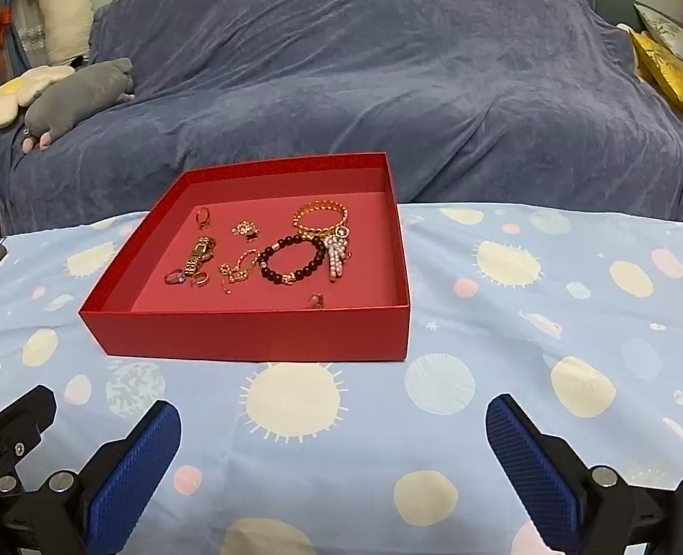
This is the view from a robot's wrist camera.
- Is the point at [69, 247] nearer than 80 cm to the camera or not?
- Yes.
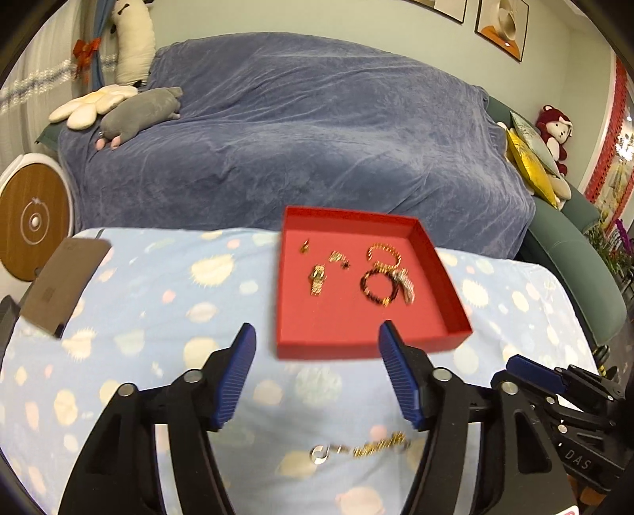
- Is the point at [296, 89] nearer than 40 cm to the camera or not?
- No.
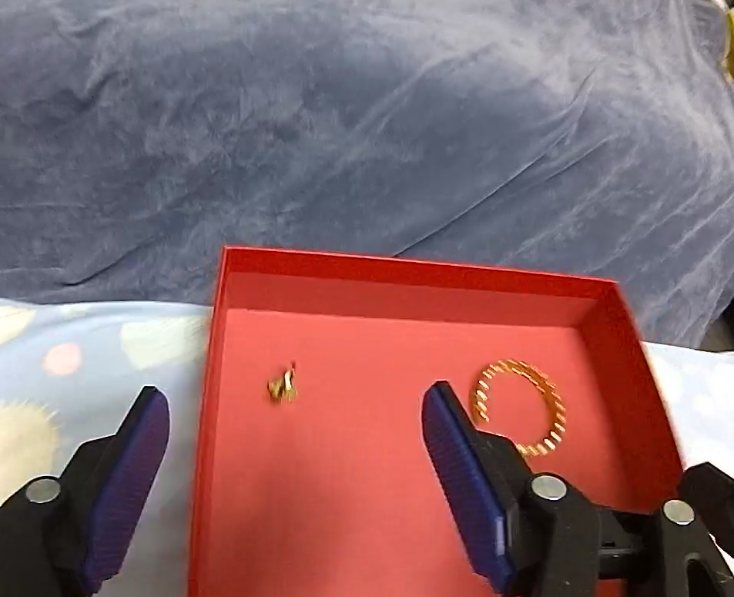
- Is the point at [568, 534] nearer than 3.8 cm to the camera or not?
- No.
